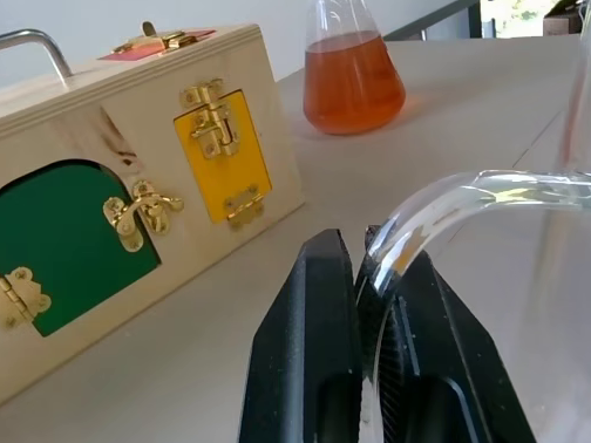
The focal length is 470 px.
Input: which one is more distant pixel (331, 268) or pixel (101, 87)
Output: pixel (101, 87)
Input: checking depth order, pixel (7, 370) or pixel (385, 124) nearer the camera?
Output: pixel (7, 370)
Input: From where this photo was taken, how far away is pixel (286, 142), in cm?
Output: 31.2 cm
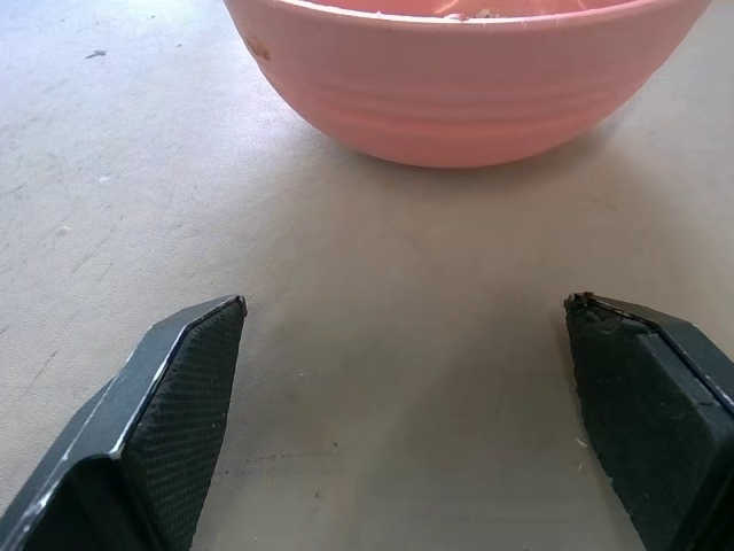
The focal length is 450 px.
Input: which one is more distant pixel (283, 248) or pixel (280, 418)
Output: pixel (283, 248)
Input: checking depth order, pixel (412, 400) or pixel (289, 138) nearer the camera?
Output: pixel (412, 400)
Input: From where this photo was taken, how far away is pixel (465, 130), in cm?
Output: 10.7 cm
